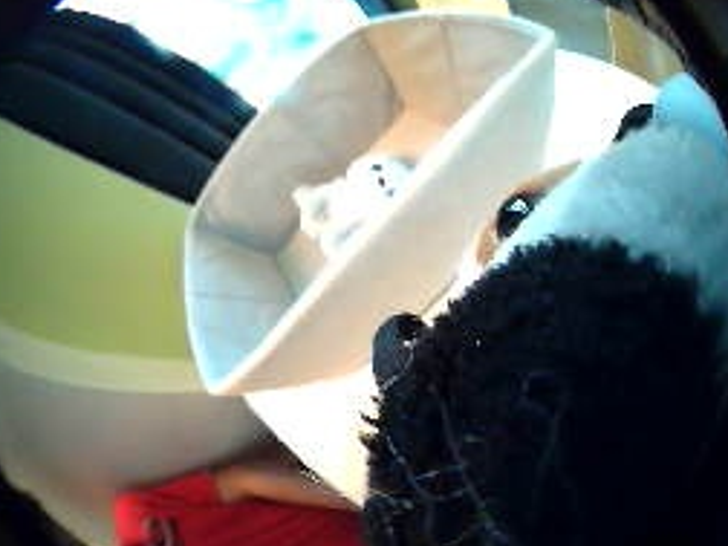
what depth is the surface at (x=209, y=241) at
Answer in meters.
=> Somewhere near 0.251 meters.
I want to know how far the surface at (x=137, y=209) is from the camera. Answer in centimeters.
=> Roughly 25.9 centimeters from the viewpoint.
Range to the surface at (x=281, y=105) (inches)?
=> 8.1 inches, roughly.
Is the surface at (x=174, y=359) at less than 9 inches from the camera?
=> No
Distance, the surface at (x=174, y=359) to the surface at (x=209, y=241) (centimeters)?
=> I get 32.3 centimeters.
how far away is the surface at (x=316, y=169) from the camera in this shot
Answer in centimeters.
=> I'd estimate 28.1 centimeters.
